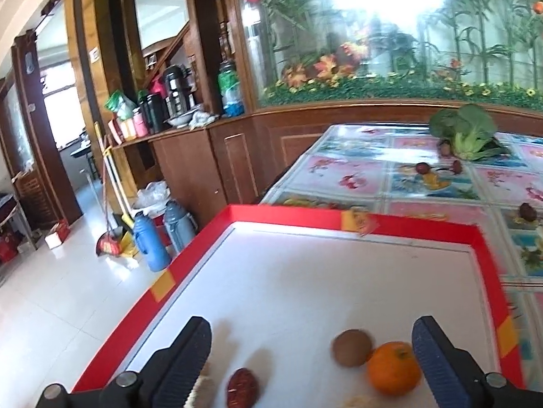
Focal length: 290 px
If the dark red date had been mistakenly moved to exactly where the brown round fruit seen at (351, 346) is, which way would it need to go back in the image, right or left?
Left.
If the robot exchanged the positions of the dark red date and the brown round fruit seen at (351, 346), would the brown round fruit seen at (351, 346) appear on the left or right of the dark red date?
Left.
